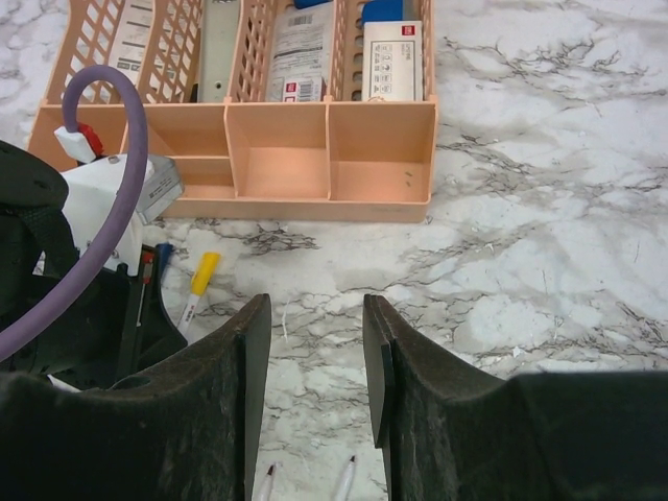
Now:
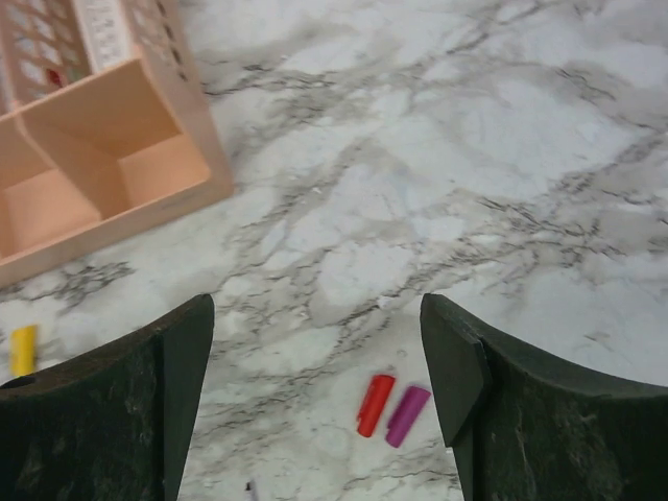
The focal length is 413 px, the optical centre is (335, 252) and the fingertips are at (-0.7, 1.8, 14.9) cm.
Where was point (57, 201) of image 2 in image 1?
[292, 172]
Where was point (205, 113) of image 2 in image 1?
[432, 156]
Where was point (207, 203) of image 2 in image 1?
[400, 220]
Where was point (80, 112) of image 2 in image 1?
[360, 119]
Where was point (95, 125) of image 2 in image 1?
[356, 132]
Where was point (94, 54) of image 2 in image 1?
[367, 83]
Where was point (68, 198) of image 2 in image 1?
[302, 173]
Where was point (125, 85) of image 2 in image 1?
[406, 115]
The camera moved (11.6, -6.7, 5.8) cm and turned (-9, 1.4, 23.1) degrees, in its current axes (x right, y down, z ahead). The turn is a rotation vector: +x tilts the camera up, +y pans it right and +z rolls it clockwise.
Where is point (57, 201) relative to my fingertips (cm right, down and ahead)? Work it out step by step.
Same point in image 1: (292, 172)
Lens distortion: small
Without the rotation = (292, 172) rotated by (9, -1.4, -23.1) degrees = (238, 130)
Shift in x = 238 - 57 = 181 px
Pixels from centre = 238 - 335 = -97 px
Depth = (focal length · move right - pixels from centre · move ahead) / shift = (413 · 11.6 - (-97) · 5.8) / 181 = (4790.8 - (-562.6)) / 181 = 5353.4 / 181 = 29.6 cm
Right of the camera ≈ -20.2 cm
Down from the camera ≈ -3.7 cm
Offset = (right, down, depth) - fingertips = (-20.2, -3.7, 29.6) - (-0.7, 1.8, 14.9) = (-19.5, -5.5, 14.7) cm
If I closed now, would that point be between the fingertips? no
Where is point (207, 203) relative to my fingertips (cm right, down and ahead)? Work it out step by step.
Same point in image 1: (400, 220)
Lens distortion: small
Without the rotation = (400, 220) rotated by (9, -1.4, -23.1) degrees = (360, 134)
Shift in x = 360 - 207 = 153 px
Pixels from centre = 360 - 335 = 25 px
Depth = (focal length · move right - pixels from centre · move ahead) / shift = (413 · 11.6 - 25 · 5.8) / 153 = (4790.8 - 145) / 153 = 4645.8 / 153 = 30.4 cm
Right of the camera = (x - centre x) · depth / focal length = (207 - 335) · 30.4 / 413 = -9.4 cm
Down from the camera = (y - centre y) · depth / focal length = (203 - 252) · 30.4 / 413 = -3.6 cm
Offset = (right, down, depth) - fingertips = (-9.4, -3.6, 30.4) - (-0.7, 1.8, 14.9) = (-8.7, -5.4, 15.5) cm
If I closed now, would that point be between the fingertips? no
